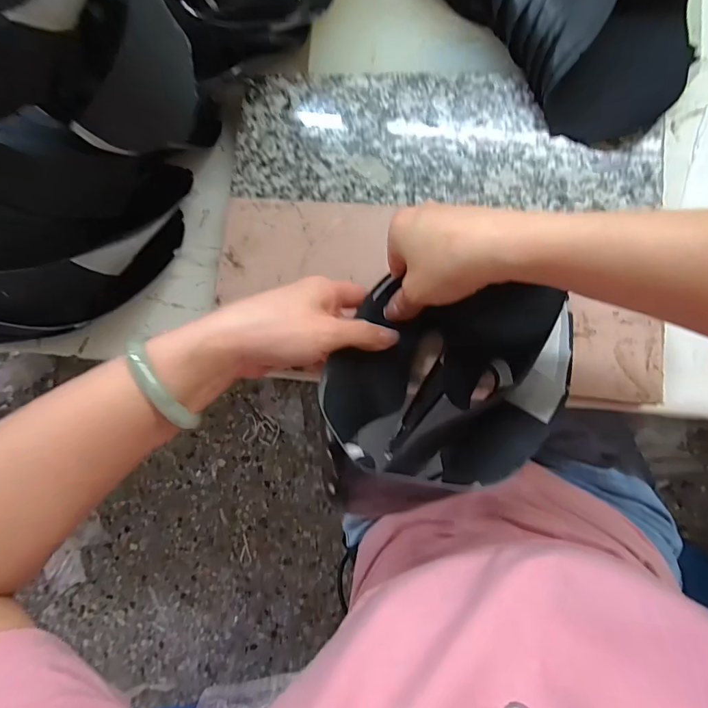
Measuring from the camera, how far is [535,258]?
199 millimetres

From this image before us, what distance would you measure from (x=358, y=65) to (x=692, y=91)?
301 mm

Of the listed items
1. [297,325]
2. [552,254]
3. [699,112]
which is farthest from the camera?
[699,112]

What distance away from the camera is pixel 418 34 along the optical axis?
0.34 m

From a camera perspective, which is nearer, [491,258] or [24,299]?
[491,258]

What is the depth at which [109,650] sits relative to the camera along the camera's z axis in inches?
48.55

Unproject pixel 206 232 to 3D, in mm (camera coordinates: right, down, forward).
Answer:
(-145, -126, 413)

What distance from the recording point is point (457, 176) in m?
0.33

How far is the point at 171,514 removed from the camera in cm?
121.1

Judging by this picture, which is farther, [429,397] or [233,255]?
[233,255]

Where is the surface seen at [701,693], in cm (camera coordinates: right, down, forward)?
(14.8, 14.3, 17.0)

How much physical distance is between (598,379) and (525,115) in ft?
0.77

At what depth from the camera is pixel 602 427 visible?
0.41 meters

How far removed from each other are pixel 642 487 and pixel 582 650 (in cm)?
26.7

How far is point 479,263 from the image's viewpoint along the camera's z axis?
0.712 feet

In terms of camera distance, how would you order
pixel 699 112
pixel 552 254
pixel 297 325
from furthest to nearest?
pixel 699 112 → pixel 297 325 → pixel 552 254

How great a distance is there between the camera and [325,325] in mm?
264

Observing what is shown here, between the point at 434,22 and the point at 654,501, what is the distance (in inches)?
20.32

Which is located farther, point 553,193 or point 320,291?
point 553,193

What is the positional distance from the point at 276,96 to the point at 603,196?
31.0cm

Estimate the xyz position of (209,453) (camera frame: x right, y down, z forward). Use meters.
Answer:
(-0.390, 0.262, 1.192)

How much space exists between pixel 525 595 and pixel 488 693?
5.0 cm

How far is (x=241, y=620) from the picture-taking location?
3.795 ft
